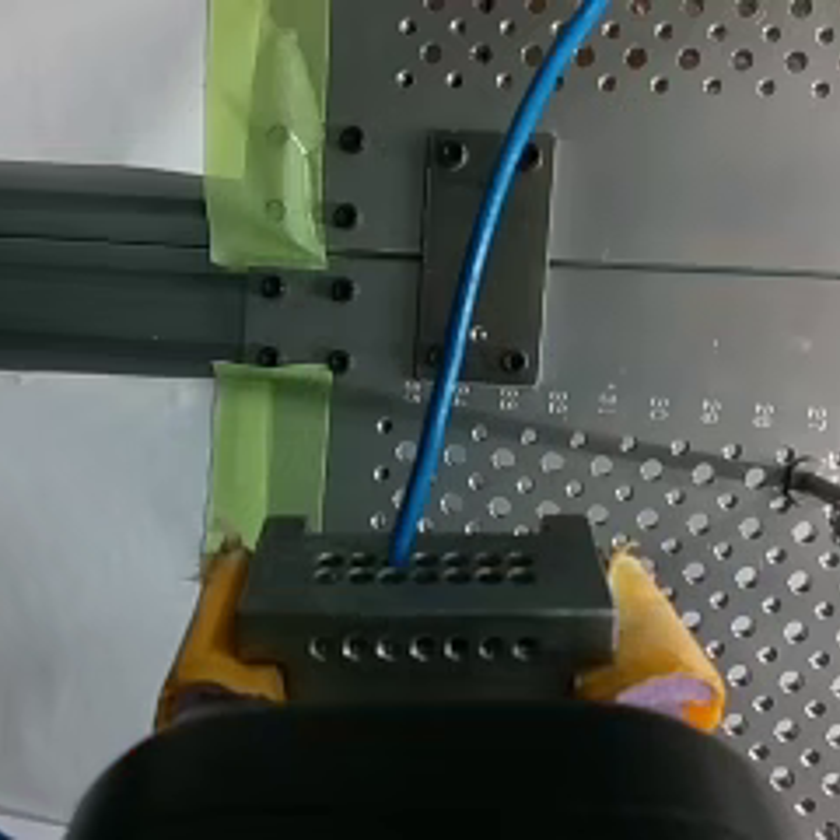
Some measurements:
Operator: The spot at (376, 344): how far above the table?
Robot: Around 0.0 cm.
